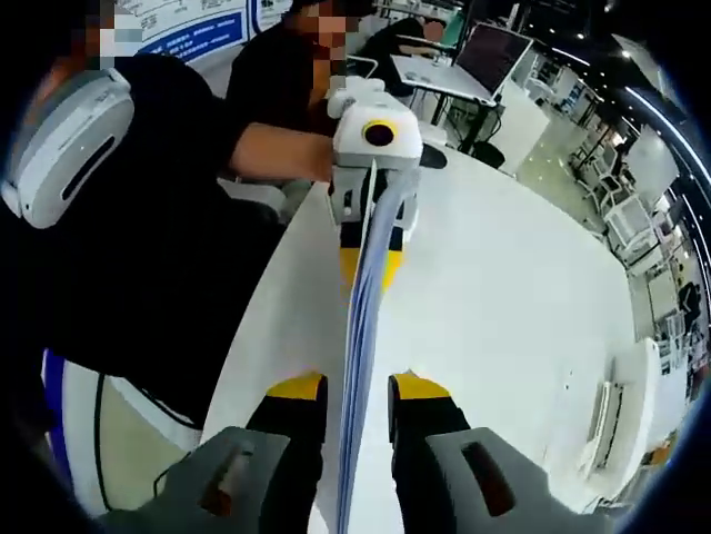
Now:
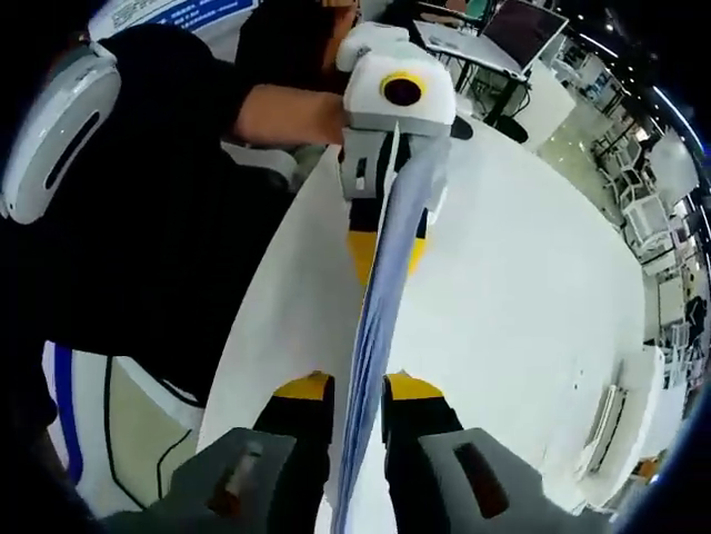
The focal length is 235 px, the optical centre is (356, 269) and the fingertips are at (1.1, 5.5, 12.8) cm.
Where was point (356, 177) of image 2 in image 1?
[343, 206]
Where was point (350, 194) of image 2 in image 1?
[340, 219]
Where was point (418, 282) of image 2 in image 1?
[398, 293]
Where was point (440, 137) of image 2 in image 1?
[407, 170]
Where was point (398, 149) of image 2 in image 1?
[375, 182]
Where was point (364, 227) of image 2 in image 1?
[353, 244]
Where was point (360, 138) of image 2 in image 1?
[346, 174]
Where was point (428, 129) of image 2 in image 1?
[398, 164]
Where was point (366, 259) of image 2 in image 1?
[352, 267]
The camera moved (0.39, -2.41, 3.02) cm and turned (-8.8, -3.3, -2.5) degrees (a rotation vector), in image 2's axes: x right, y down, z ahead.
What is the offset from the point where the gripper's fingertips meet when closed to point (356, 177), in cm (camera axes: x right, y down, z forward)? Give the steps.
Same point in image 1: (343, 206)
Lens distortion: too large to triangulate
Estimated depth ≈ 15.2 cm
Right of the camera ≈ 0.0 cm
Down from the camera ≈ -6.3 cm
From the fingertips = (right, down, depth) - fingertips = (0.0, -6.3, 15.2) - (1.1, 5.5, 12.8) = (-1.1, -11.8, 2.4) cm
Is that point where the fingertips would close? no
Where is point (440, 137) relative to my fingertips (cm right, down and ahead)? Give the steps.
Same point in image 1: (407, 170)
Lens distortion: too large to triangulate
Estimated depth ≈ 14.0 cm
Right of the camera ≈ 6.0 cm
Down from the camera ≈ -9.4 cm
From the fingertips = (right, down, depth) - fingertips = (6.0, -9.4, 14.0) - (1.1, 5.5, 12.8) = (4.9, -14.9, 1.2) cm
Is that point where the fingertips would close? no
